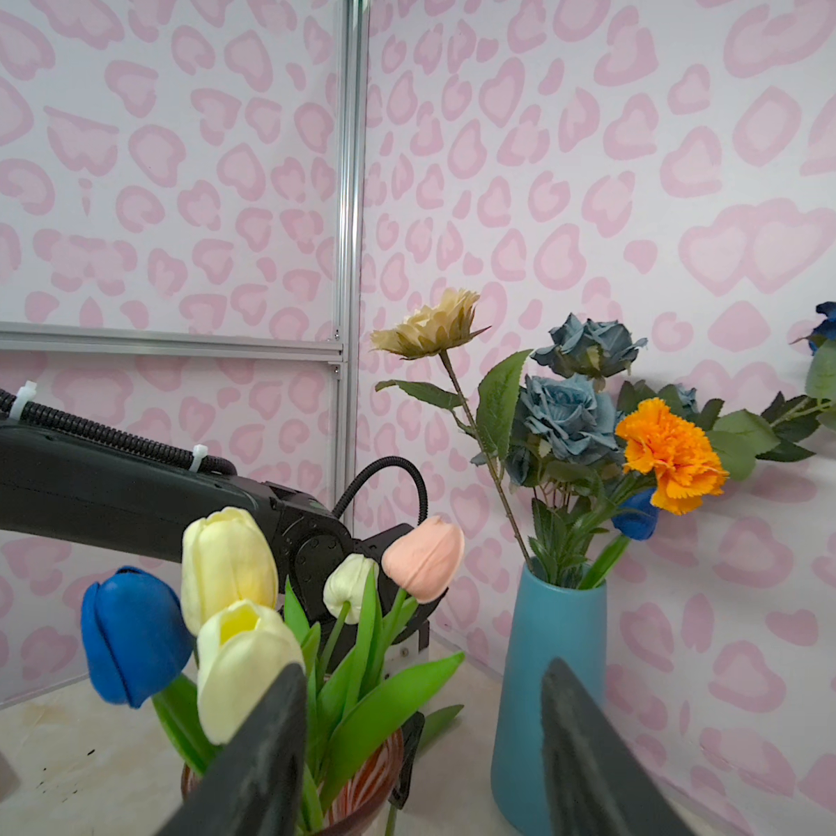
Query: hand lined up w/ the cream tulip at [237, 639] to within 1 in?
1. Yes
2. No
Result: 2
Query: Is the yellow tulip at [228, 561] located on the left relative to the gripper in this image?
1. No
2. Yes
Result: 2
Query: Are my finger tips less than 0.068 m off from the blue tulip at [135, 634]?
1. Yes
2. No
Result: 2
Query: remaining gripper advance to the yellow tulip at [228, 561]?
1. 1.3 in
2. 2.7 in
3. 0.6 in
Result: 2
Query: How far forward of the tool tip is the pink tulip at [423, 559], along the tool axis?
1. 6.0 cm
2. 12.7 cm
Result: 2
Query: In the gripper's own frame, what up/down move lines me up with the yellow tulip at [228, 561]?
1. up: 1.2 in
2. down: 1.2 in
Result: 2
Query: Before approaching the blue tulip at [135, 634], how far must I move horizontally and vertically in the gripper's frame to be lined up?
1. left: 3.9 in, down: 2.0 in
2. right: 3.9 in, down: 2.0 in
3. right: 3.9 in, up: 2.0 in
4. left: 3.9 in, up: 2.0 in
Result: 1
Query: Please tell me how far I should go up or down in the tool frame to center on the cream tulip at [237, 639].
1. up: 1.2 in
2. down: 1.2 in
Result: 2
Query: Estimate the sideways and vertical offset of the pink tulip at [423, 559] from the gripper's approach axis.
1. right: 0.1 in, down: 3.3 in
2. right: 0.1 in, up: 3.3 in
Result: 1
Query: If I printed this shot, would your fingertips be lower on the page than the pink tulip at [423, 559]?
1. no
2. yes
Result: 2
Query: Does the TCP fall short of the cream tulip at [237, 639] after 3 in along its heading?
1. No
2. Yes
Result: 1
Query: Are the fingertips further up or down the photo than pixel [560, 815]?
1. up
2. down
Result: 1
